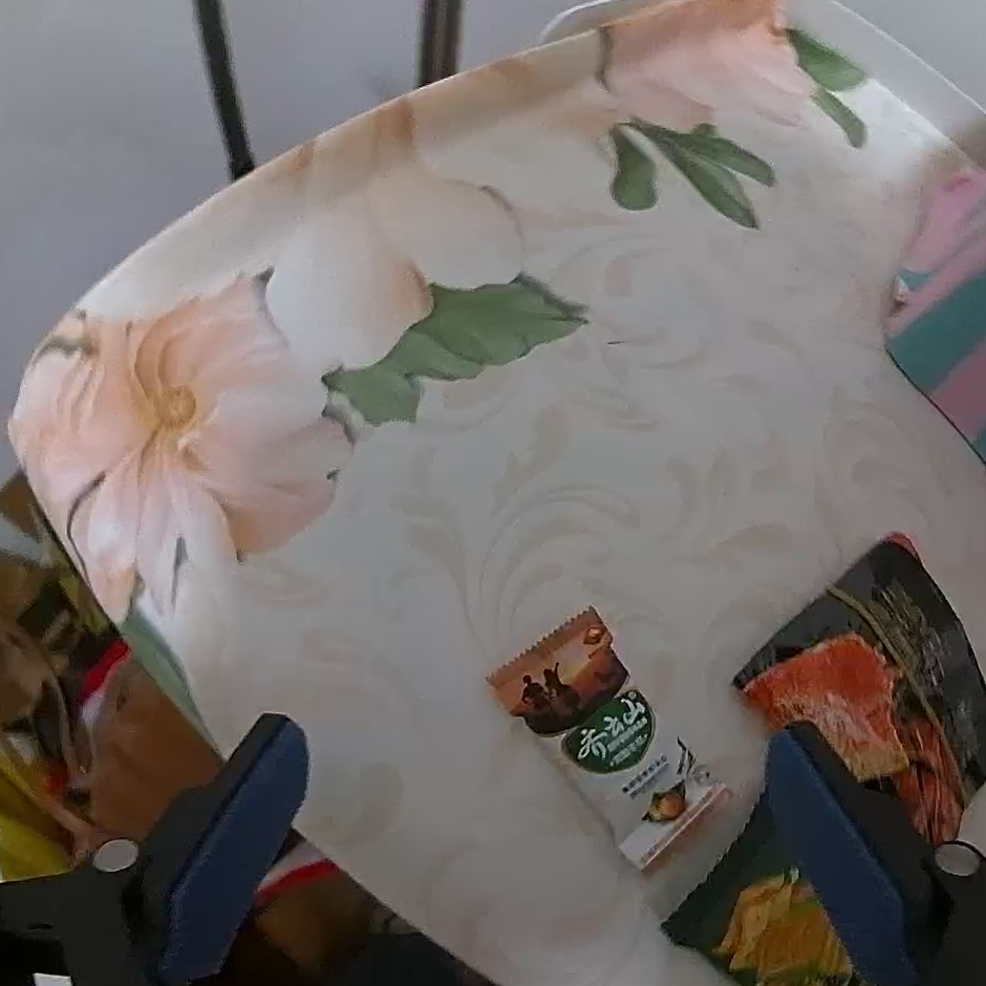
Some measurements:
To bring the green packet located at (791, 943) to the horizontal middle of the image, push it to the left.
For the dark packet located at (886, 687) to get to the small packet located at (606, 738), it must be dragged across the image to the left.
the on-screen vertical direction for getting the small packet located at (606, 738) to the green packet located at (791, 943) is down
